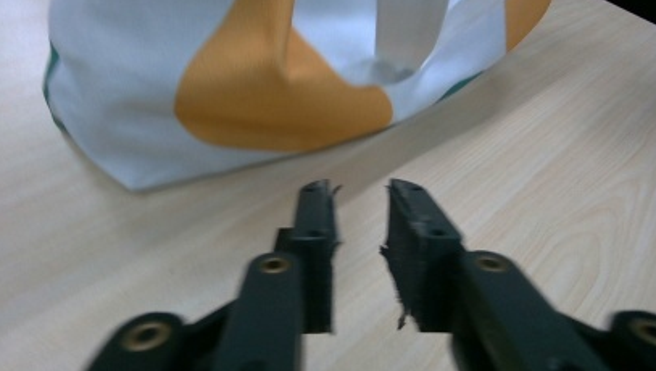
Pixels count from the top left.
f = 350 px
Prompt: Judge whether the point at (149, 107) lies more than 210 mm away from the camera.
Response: no

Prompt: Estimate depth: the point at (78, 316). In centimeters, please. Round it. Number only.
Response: 14

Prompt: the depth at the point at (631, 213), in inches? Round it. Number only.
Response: 9

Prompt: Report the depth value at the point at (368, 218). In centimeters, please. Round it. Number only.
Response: 19

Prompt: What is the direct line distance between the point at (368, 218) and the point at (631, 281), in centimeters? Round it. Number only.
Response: 15

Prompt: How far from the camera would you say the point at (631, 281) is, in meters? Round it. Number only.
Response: 0.19

